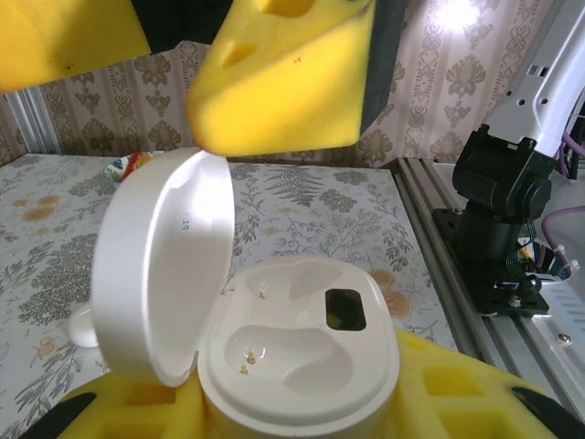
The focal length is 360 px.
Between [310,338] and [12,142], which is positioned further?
[12,142]

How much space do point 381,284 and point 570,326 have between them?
7.30 inches

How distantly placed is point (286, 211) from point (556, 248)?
356 millimetres

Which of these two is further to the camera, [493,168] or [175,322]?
[493,168]

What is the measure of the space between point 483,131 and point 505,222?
103 mm

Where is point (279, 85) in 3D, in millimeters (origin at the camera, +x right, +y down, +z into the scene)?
(-3, -24, 64)

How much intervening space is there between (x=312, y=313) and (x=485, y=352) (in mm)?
321

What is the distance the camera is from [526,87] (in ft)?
1.08

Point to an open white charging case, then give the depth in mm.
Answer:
(306,357), 61 mm

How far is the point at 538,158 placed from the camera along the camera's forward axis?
33.3 centimetres

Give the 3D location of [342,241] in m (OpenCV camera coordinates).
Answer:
(0.061, 0.028, 0.463)

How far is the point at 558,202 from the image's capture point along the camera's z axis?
0.57 metres

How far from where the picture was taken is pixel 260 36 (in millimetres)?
65

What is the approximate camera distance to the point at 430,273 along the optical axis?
41.9 centimetres

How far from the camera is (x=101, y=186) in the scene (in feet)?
1.92

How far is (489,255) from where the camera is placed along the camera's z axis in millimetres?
407

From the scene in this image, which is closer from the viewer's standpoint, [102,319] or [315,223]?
[102,319]

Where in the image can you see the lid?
(164, 265)

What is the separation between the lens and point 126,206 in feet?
0.18
